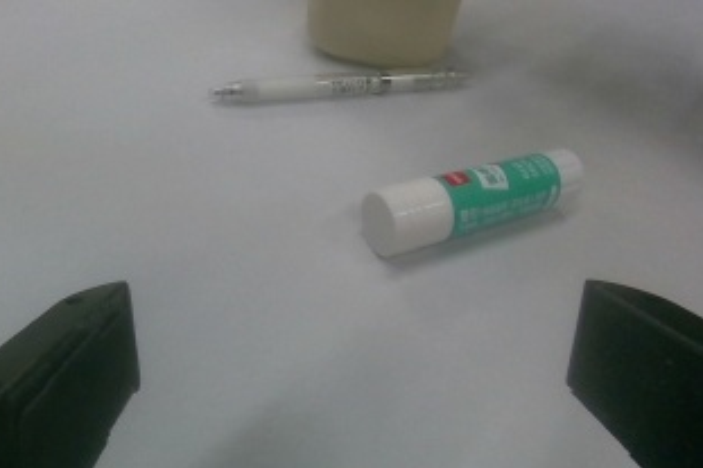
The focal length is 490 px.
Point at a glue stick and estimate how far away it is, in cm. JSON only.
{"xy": [430, 209], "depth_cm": 18.0}
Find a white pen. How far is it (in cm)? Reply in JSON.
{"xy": [283, 89], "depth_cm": 25.0}
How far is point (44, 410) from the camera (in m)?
0.061
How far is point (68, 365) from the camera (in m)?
0.067
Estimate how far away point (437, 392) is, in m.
0.158
